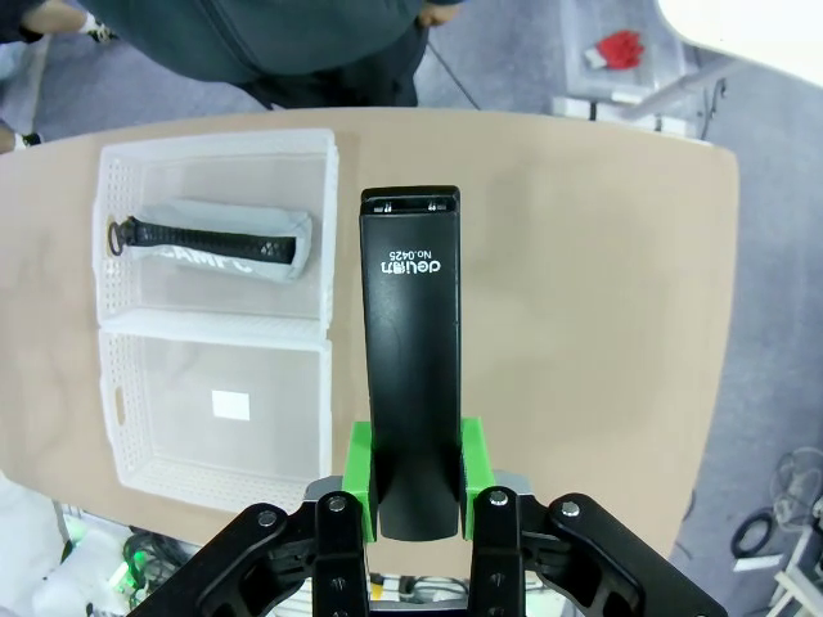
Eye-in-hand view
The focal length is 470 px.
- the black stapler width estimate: 24 mm.
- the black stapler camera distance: 122 mm.
